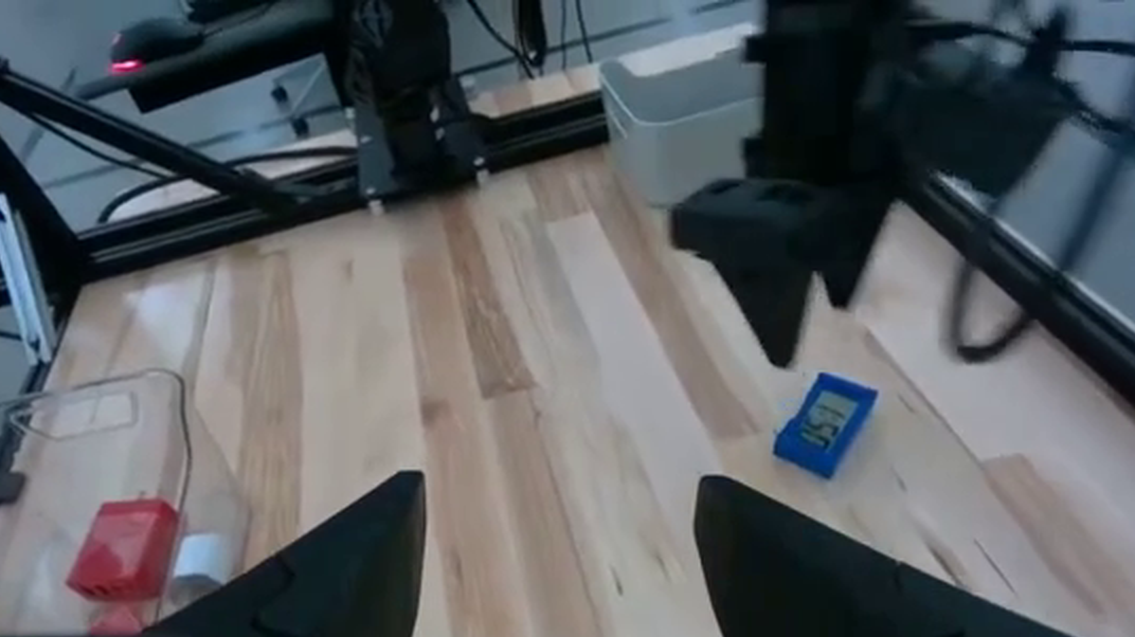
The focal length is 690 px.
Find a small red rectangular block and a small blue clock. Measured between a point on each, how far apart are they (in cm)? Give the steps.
Small red rectangular block: at (119, 572), depth ≈ 40.1 cm
Small blue clock: at (816, 437), depth ≈ 39.5 cm
Difference across the image ≈ 41.4 cm
Depth difference = 40.1 − 39.5 = 0.6 cm
Total distance = √(difference across the image² + depth difference²) = √(41.4² + 0.6²) = 41.4 cm
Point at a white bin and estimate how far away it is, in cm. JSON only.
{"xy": [674, 134], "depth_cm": 53.6}
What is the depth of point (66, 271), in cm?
66.2
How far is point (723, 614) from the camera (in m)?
0.096
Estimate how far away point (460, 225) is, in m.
0.629
